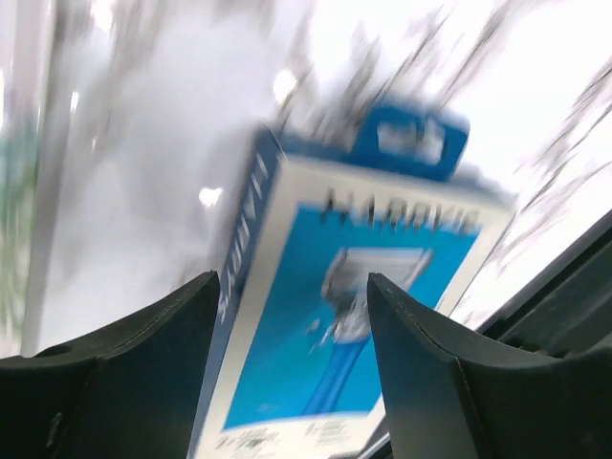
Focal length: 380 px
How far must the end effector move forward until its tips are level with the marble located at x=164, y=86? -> approx. 3.9 centimeters
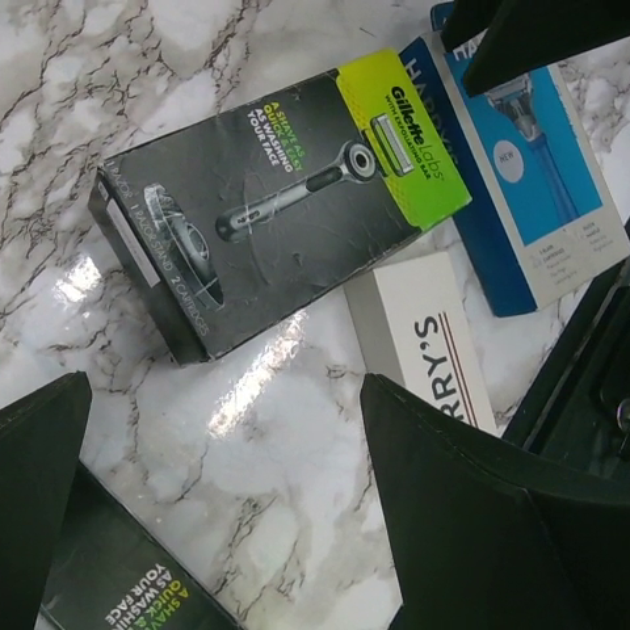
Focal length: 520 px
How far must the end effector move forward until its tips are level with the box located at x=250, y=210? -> approx. 10.8 centimeters
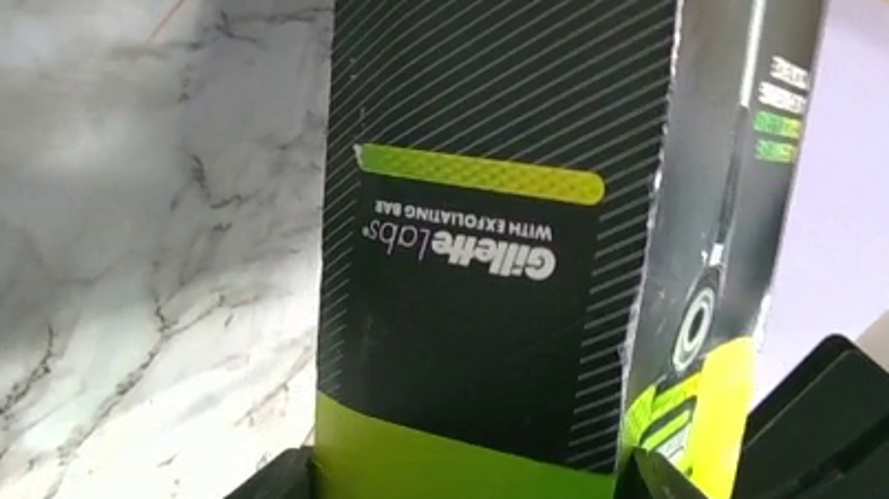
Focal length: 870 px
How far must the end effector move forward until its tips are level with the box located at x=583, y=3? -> approx. 2.5 centimeters
